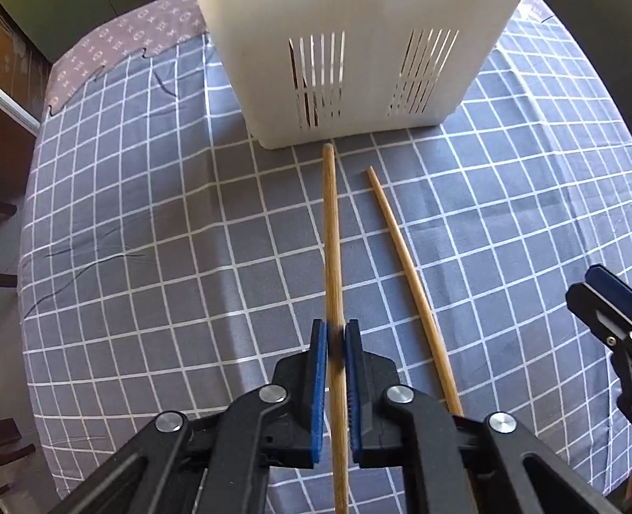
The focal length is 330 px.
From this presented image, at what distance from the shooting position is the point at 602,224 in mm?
190

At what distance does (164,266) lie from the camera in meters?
0.196

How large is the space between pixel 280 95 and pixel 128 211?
0.136m

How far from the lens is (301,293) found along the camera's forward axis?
0.623ft

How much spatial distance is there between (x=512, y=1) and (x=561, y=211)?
0.526 feet

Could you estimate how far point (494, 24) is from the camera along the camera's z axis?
0.349 ft

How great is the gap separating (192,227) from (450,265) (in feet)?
0.534

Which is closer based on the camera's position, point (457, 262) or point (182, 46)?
point (457, 262)

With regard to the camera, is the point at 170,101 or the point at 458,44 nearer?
the point at 458,44

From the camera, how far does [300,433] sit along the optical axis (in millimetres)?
72

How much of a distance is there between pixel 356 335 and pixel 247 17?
0.121 m

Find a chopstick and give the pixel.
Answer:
(331, 231)

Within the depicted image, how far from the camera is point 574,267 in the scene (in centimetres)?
18.4

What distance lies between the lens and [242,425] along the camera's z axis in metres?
0.069

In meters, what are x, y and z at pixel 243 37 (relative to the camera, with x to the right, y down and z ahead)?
(-0.029, -0.085, 0.106)

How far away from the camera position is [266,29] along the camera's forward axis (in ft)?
0.341

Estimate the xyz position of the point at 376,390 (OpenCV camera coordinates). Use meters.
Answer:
(0.016, 0.037, 0.084)

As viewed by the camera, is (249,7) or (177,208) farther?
(177,208)
